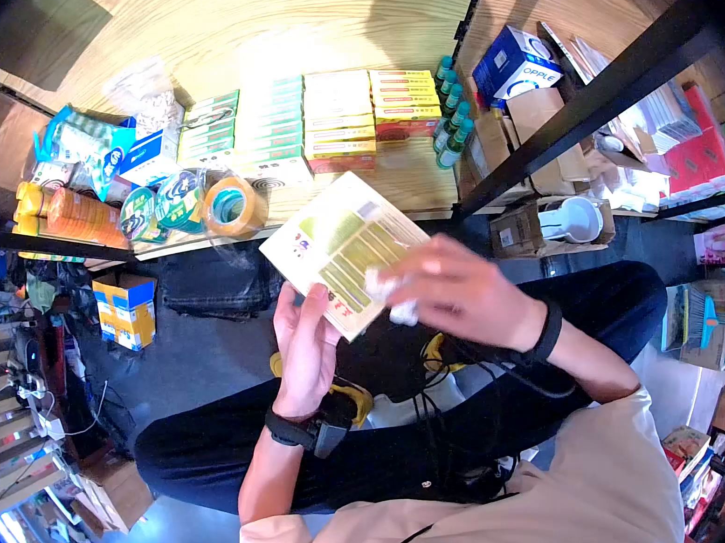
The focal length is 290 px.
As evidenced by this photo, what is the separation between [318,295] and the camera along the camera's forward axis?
0.273 meters

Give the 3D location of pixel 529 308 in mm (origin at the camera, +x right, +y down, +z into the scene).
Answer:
(167, 35, 250)

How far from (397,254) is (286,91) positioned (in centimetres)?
45.1

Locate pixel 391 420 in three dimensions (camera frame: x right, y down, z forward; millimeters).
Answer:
(69, 346, 604)

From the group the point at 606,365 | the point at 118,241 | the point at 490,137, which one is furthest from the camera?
the point at 118,241

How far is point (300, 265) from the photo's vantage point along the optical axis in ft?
0.955

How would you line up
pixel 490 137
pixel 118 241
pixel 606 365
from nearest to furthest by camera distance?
pixel 606 365 < pixel 490 137 < pixel 118 241

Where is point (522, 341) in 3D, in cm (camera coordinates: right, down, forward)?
(15.7, 6.7, 24.5)

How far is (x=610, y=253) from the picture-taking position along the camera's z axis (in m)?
0.664

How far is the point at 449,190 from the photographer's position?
24.63 inches

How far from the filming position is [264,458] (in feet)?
0.907

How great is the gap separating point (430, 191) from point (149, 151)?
0.629 meters

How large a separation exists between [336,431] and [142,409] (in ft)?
3.164

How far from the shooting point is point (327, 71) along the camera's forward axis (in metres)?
0.498

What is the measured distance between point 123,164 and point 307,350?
59.0 centimetres

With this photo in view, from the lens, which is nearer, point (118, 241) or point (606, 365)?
point (606, 365)

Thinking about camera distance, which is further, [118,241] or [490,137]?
[118,241]

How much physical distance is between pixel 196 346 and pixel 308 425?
61.4cm

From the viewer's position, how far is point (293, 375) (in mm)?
273

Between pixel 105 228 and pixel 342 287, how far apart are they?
77.4cm

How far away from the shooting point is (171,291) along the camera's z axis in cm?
71.8

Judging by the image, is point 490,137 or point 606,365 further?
point 490,137

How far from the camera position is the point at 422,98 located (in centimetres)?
49.7
